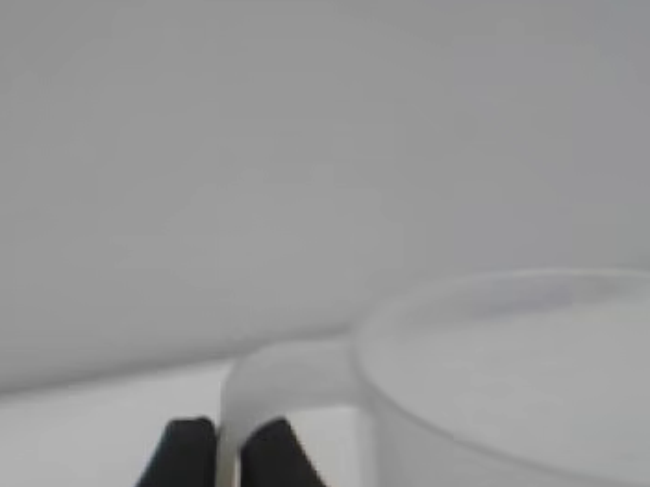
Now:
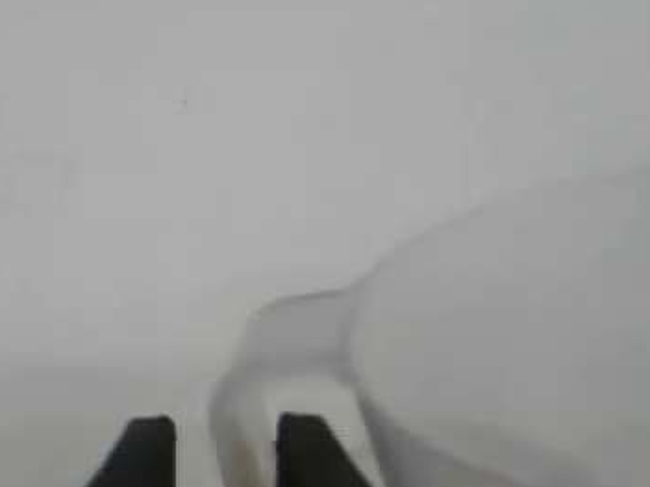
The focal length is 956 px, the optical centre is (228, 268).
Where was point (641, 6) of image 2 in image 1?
[514, 403]
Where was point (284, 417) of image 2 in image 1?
on the gripper
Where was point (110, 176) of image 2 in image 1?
out of view
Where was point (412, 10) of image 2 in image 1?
[330, 437]
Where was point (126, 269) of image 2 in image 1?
out of view
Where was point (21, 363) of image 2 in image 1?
out of view
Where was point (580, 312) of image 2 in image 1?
out of view
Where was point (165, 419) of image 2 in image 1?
on the gripper
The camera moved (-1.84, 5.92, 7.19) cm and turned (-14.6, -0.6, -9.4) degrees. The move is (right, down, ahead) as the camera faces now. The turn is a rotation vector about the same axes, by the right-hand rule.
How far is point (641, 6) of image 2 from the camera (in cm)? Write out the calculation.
Match in image 1: (514, 403)
Lens distortion: small
Corrected for the turn = (514, 403) rotated by (14.6, 0.6, 9.4) degrees = (516, 205)
Shift in y = 205 - 6 = 199 px
Pixels from centre = 205 - 268 = -63 px
Depth = (focal length * move down - pixels from centre * move ahead) / shift = (956 * 5.92 - (-63) * 7.19) / 199 = (5659.52 - (-452.97)) / 199 = 6112.49 / 199 = 30.7 cm
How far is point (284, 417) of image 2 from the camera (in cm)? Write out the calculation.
Match in image 1: it moves with the camera, so can't triangulate
Depth: about 12.2 cm
